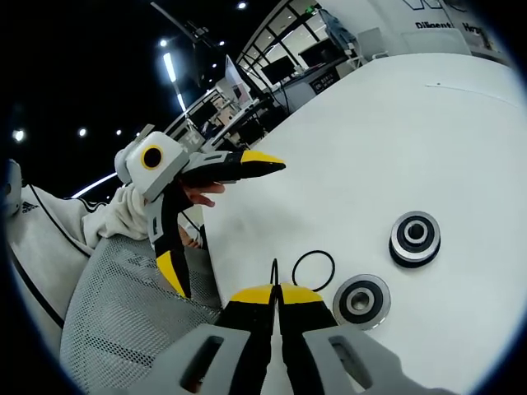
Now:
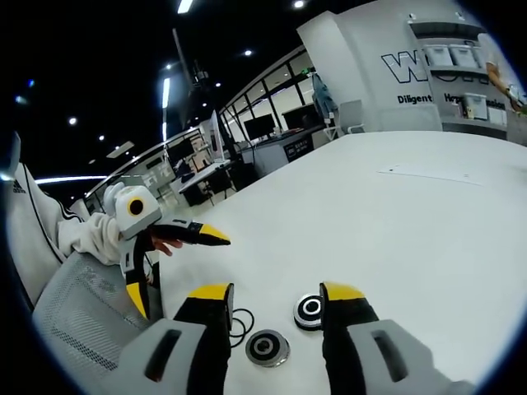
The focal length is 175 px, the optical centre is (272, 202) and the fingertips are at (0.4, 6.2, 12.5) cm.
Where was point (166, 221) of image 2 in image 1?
[196, 163]
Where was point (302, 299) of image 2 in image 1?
[400, 222]
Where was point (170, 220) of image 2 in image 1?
[200, 160]
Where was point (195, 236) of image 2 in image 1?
[237, 169]
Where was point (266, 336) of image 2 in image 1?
[362, 286]
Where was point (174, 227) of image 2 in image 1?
[207, 167]
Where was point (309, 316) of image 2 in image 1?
[414, 246]
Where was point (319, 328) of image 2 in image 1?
[428, 261]
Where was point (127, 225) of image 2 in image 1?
[147, 184]
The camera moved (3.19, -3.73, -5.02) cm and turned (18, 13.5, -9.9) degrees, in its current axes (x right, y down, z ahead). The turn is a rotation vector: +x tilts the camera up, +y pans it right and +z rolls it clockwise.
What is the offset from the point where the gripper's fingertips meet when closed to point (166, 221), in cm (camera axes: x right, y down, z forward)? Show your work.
In image 1: (196, 163)
Lens distortion: too large to triangulate
Estimated depth ~ 23.8 cm
Right of the camera ~ -16.5 cm
Down from the camera ~ 3.0 cm
From the fingertips = (right, down, depth) - fingertips = (-16.5, 3.0, 23.8) - (0.4, 6.2, 12.5) = (-16.9, -3.2, 11.3) cm
Between the fingers? no
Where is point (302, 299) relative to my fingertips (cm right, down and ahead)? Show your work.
In image 1: (400, 222)
Lens distortion: too large to triangulate
Estimated depth ~ 16.4 cm
Right of the camera ~ 3.2 cm
Down from the camera ~ 10.3 cm
From the fingertips = (right, down, depth) - fingertips = (3.2, 10.3, 16.4) - (0.4, 6.2, 12.5) = (2.8, 4.1, 3.9) cm
Between the fingers? no
